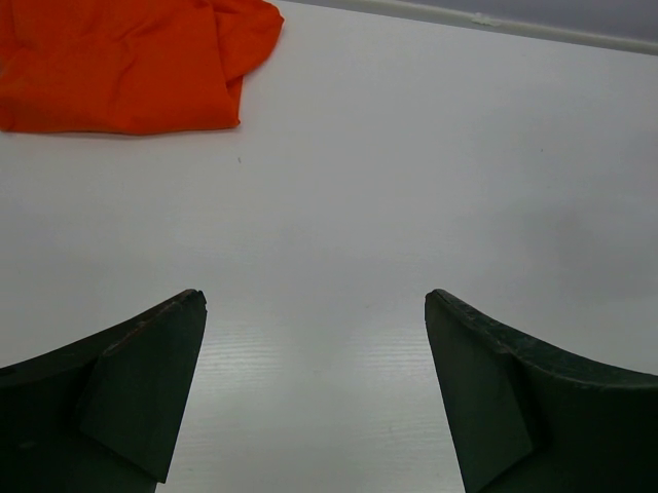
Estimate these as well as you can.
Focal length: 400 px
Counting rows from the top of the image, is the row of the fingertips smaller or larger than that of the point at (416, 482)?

Smaller

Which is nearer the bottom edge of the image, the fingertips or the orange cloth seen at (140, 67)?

The fingertips

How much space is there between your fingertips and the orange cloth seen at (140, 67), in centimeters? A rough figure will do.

Roughly 38 cm

